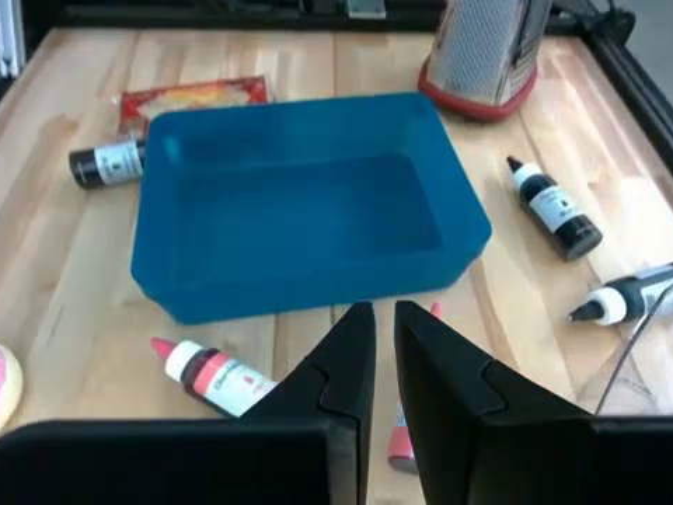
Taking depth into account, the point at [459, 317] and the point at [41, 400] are 30.6 cm apart.
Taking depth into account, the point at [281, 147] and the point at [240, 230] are 9.7 cm apart.
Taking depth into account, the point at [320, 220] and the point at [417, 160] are 12.3 cm apart.
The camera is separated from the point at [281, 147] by 44.9 cm.
